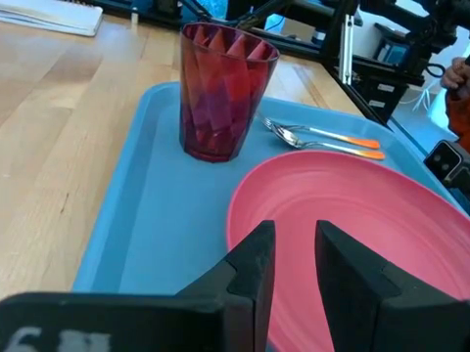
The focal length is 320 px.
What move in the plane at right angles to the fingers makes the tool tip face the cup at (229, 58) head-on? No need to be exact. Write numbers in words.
Left by four centimetres / up by six centimetres.
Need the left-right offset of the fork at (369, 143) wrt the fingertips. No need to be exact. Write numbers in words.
Right by fourteen centimetres.
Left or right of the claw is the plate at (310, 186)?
Right.
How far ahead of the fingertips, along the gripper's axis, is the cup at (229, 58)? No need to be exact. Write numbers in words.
Eighteen centimetres.
